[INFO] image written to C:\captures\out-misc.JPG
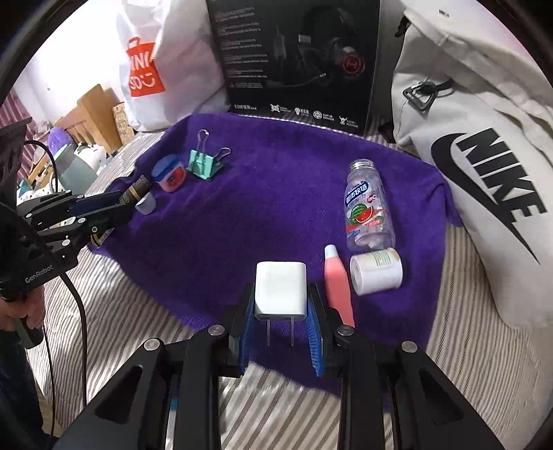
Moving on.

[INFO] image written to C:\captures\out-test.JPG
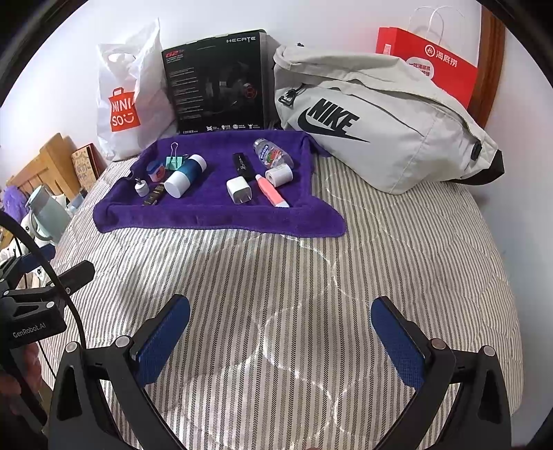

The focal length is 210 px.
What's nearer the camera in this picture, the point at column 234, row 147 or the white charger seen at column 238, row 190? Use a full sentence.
Weighing the point at column 234, row 147 against the white charger seen at column 238, row 190 for camera distance, the nearer is the white charger seen at column 238, row 190.
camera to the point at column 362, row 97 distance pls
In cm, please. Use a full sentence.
From the lens, the point at column 362, row 97 is about 25.4 cm away.
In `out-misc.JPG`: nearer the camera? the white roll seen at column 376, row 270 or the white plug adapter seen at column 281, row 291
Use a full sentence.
Comparing the white roll seen at column 376, row 270 with the white plug adapter seen at column 281, row 291, the nearer to the camera is the white plug adapter.
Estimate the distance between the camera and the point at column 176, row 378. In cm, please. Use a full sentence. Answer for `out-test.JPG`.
The depth at the point at column 176, row 378 is 16.4 cm.
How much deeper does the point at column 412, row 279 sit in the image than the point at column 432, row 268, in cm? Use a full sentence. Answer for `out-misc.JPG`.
Relative to the camera, the point at column 412, row 279 is deeper than the point at column 432, row 268 by 2.2 cm.
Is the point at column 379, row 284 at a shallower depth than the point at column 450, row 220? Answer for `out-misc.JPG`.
yep
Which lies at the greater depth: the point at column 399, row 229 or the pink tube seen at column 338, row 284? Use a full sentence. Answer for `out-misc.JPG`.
Of the point at column 399, row 229 and the pink tube seen at column 338, row 284, the more distant from the viewpoint is the point at column 399, row 229.
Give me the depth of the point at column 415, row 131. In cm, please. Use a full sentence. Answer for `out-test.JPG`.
The point at column 415, row 131 is at a depth of 21.5 cm.
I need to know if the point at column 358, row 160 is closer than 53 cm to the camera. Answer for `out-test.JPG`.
yep
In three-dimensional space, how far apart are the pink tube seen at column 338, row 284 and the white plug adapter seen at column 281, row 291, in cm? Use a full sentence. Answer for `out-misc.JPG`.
The segment joining the pink tube seen at column 338, row 284 and the white plug adapter seen at column 281, row 291 has a length of 5.7 cm.
